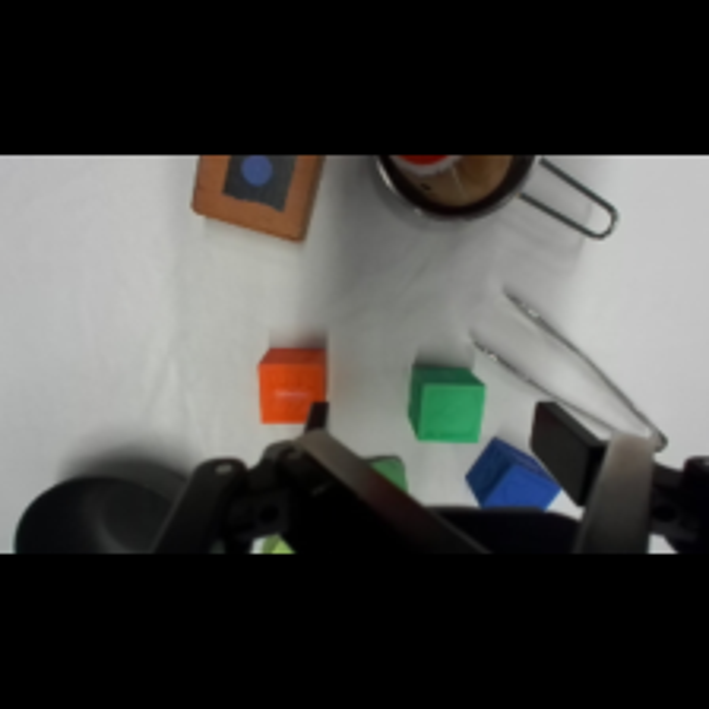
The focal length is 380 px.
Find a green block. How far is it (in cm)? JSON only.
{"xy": [444, 400], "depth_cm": 33.7}
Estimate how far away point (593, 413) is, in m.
0.40
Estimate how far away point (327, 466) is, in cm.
9.4
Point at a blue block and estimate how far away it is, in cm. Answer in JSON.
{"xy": [511, 476], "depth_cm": 36.0}
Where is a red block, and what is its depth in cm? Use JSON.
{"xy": [292, 384], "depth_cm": 33.1}
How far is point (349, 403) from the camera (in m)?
0.39
